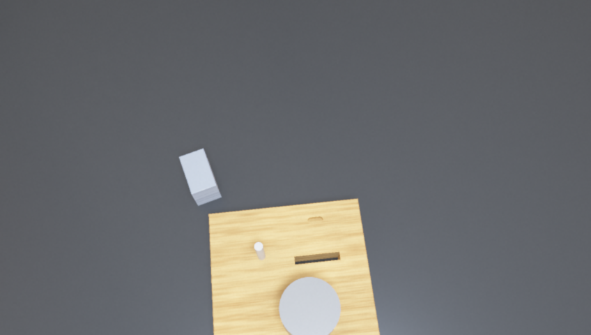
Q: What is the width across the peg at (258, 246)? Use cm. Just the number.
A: 0.6
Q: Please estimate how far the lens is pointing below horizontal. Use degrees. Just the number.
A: 67
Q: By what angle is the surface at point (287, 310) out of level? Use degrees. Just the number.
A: 0
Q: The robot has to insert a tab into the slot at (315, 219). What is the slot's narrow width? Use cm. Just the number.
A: 0.5
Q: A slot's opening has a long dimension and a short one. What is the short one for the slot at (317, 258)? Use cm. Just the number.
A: 0.6
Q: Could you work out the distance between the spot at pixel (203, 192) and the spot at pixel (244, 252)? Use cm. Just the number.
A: 5.6
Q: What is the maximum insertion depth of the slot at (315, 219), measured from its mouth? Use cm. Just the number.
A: 0.4
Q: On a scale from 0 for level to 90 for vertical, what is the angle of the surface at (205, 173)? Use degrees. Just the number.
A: 0
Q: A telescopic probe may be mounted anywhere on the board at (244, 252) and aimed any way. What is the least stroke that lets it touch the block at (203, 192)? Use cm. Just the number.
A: 1.6
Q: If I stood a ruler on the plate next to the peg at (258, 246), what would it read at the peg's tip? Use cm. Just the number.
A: 3.0
